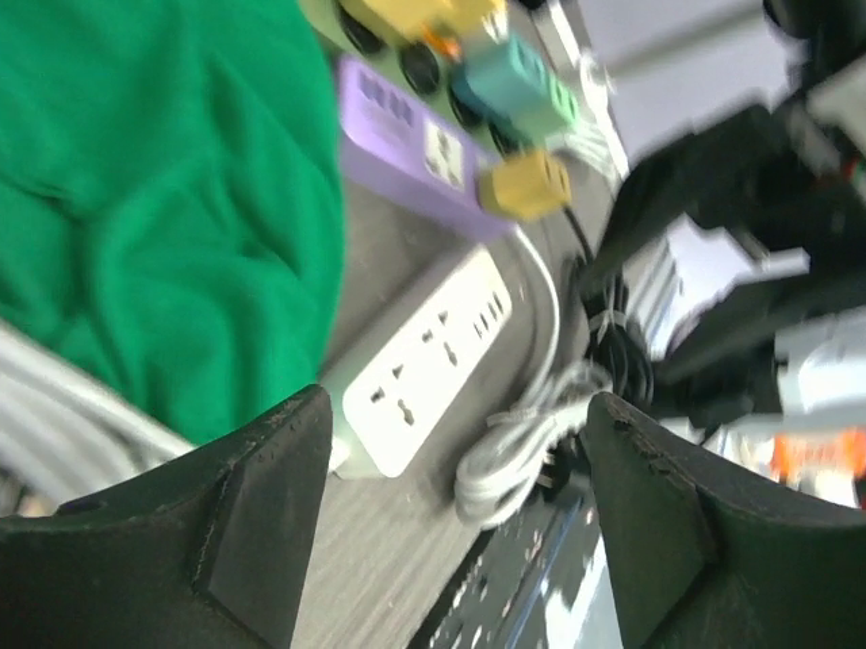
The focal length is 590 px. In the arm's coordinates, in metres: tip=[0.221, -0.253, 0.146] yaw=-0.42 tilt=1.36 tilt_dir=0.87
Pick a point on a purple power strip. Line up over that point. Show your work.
Purple power strip: pixel (413, 158)
Spot straight below the gripper: (224, 441)
Gap right in the image ≈ 0.080 m
Gap up in the image ≈ 0.163 m
Image right, in the arm's axes = (cos(yaw), sin(yaw)) = (cos(-0.42), sin(-0.42)) = (0.913, -0.408)
Image up, in the arm's axes = (-sin(yaw), cos(yaw)) = (0.408, 0.913)
Move = gap right · image right + gap up · image up = 0.080 · (0.913, -0.408) + 0.163 · (0.408, 0.913) = (0.140, 0.116) m
New position = tip + move = (0.221, -0.253) + (0.140, 0.116) = (0.361, -0.137) m
Distance to move = √(0.140² + 0.116²) = 0.182 m
Already lined up (within 0.02 m)? 0.182 ≥ 0.02, so no
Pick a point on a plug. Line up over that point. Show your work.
Plug: pixel (524, 188)
Spot straight below the gripper: (224, 441)
Gap right in the image ≈ 0.140 m
Gap up in the image ≈ 0.161 m
Image right, in the arm's axes = (cos(yaw), sin(yaw)) = (cos(-0.42), sin(-0.42)) = (0.913, -0.408)
Image up, in the arm's axes = (-sin(yaw), cos(yaw)) = (0.408, 0.913)
Move = gap right · image right + gap up · image up = 0.140 · (0.913, -0.408) + 0.161 · (0.408, 0.913) = (0.194, 0.090) m
New position = tip + move = (0.221, -0.253) + (0.194, 0.090) = (0.415, -0.163) m
Distance to move = √(0.194² + 0.090²) = 0.214 m
Already lined up (within 0.02 m)? 0.214 ≥ 0.02, so no
